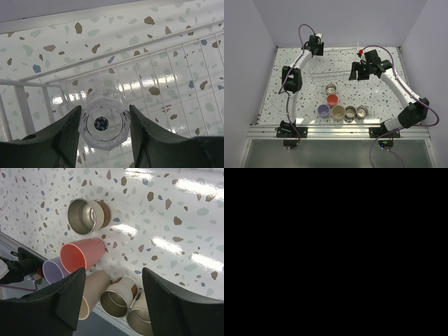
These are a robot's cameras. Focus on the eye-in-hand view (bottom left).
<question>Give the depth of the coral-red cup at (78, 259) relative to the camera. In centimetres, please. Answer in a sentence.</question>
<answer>Along the camera's viewing axis, the coral-red cup at (78, 259) is 36 centimetres out.</answer>
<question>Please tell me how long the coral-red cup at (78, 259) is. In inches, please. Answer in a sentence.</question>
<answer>The true length of the coral-red cup at (78, 259), not its pixel size, is 5 inches.</answer>
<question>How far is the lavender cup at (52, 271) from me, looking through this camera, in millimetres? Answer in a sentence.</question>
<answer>From where the picture was taken, the lavender cup at (52, 271) is about 396 millimetres away.</answer>
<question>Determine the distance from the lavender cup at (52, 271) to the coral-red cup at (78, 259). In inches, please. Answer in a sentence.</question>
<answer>A string stretched from the lavender cup at (52, 271) to the coral-red cup at (78, 259) would measure 4 inches.</answer>
